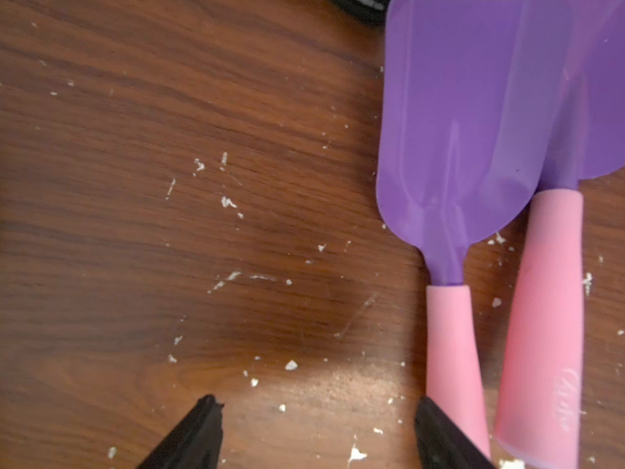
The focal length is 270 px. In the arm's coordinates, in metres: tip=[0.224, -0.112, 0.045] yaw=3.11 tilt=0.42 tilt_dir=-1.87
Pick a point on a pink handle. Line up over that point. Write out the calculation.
Pink handle: pixel (538, 405)
Going straight down, the gripper lands at: (305, 356)
Error right in the picture: about 0.082 m
Error up in the picture: about -0.005 m
Picture right, in the arm's axes = (cos(yaw), sin(yaw)) = (cos(3.11), sin(3.11)) = (-1.000, 0.032)
Picture up, in the arm's axes = (-sin(yaw), cos(yaw)) = (-0.032, -1.000)
Move = error right * picture right + error up * picture up = 0.082 * (-1.000, 0.032) + (-0.005) * (-0.032, -1.000) = (-0.082, 0.008) m
Goal = tip + move = (0.224, -0.112) + (-0.082, 0.008) = (0.142, -0.104) m
Length of the move = sqrt((-0.082)^2 + 0.008^2) = 0.082 m
Lined up before the move (within 0.02 m)? 0.082 >= 0.02, so no
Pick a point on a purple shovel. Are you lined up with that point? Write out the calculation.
Purple shovel: pixel (473, 53)
Going straight down, the gripper lands at: (305, 356)
Error right in the picture: about 0.064 m
Error up in the picture: about 0.118 m
Picture right, in the arm's axes = (cos(yaw), sin(yaw)) = (cos(3.11), sin(3.11)) = (-1.000, 0.032)
Picture up, in the arm's axes = (-sin(yaw), cos(yaw)) = (-0.032, -1.000)
Move = error right * picture right + error up * picture up = 0.064 * (-1.000, 0.032) + 0.118 * (-0.032, -1.000) = (-0.068, -0.116) m
Goal = tip + move = (0.224, -0.112) + (-0.068, -0.116) = (0.156, -0.228) m
Length of the move = sqrt((-0.068)^2 + (-0.116)^2) = 0.134 m
Lined up (within 0.02 m)? 0.134 >= 0.02, so no
